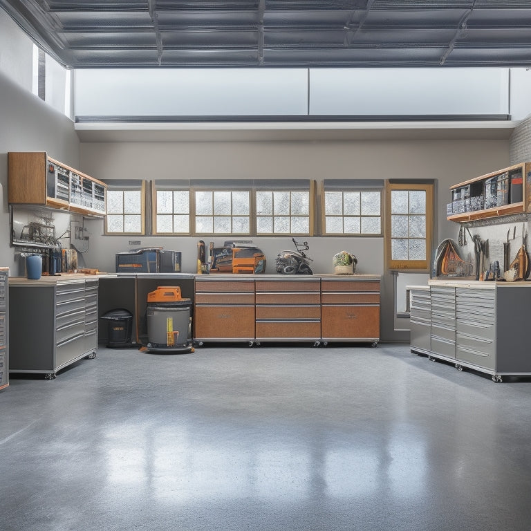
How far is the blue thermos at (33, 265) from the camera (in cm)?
499.2
